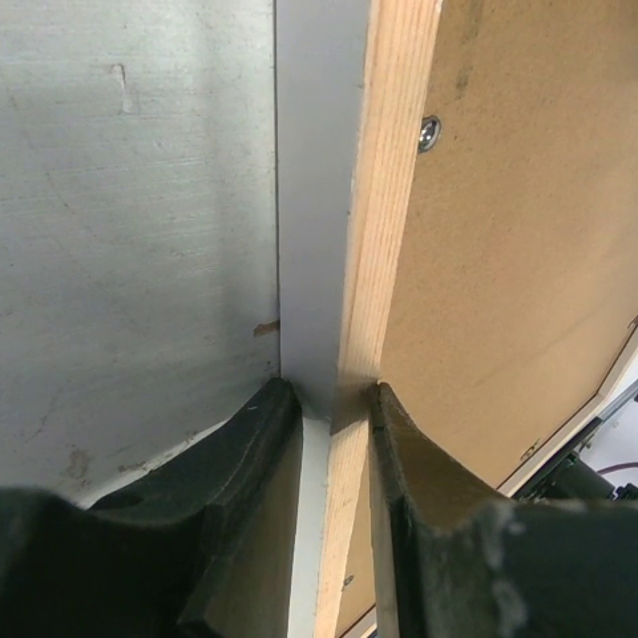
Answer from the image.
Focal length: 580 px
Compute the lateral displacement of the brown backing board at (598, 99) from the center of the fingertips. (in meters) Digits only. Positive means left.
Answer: -0.079
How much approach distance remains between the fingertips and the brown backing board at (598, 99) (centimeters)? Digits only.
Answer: 8.0
